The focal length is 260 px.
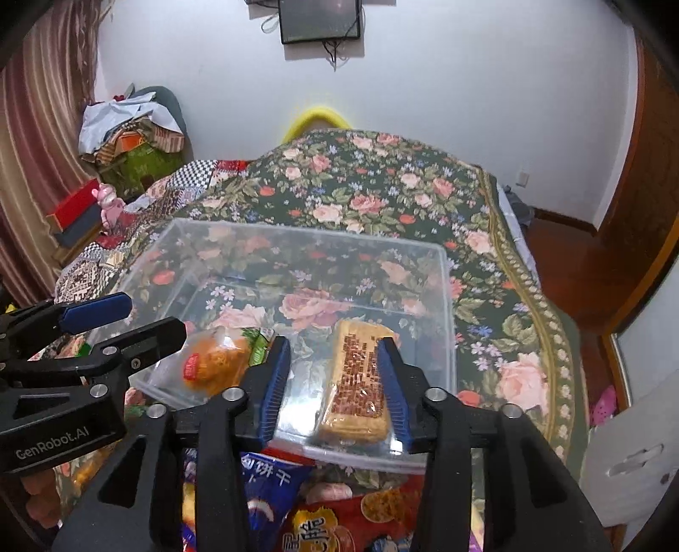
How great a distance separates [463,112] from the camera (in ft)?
3.486

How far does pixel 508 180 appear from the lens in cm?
127.6

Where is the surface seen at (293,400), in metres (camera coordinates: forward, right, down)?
(0.183, -0.029, 0.090)

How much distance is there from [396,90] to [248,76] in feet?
2.634

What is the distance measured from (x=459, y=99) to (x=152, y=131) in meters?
1.704

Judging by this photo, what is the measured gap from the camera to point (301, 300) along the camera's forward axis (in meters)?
0.251

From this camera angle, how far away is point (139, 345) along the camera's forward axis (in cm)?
9.1

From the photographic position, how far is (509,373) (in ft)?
0.563

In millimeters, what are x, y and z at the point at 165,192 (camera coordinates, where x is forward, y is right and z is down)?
(877, -685, -368)

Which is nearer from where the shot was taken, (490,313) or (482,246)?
(490,313)

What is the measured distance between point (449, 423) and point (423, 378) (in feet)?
0.080

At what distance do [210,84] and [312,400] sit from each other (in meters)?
1.691

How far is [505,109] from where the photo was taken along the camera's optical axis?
0.969m

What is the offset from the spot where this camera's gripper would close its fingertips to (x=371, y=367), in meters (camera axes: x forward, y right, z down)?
(0.018, 0.022, 0.014)

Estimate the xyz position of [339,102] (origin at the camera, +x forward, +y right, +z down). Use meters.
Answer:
(1.156, 0.041, -0.950)

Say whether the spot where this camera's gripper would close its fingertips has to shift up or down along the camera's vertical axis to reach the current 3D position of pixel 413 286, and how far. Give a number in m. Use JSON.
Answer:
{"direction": "up", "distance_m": 0.032}

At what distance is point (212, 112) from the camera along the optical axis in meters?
1.232

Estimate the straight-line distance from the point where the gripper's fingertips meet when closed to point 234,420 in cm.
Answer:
6.9

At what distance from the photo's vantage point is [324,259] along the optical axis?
22.1cm

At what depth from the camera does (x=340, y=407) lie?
0.433ft

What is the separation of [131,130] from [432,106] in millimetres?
1669

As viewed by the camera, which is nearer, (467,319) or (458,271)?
(467,319)

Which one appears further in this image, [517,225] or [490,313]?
[517,225]

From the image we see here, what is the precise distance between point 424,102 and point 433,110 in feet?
0.213

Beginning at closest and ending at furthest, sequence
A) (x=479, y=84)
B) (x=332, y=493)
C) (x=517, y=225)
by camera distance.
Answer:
(x=332, y=493) → (x=517, y=225) → (x=479, y=84)

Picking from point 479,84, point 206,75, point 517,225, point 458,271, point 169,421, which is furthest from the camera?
point 206,75

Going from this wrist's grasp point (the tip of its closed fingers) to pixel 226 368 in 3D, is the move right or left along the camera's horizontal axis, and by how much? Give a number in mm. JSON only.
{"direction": "left", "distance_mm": 72}
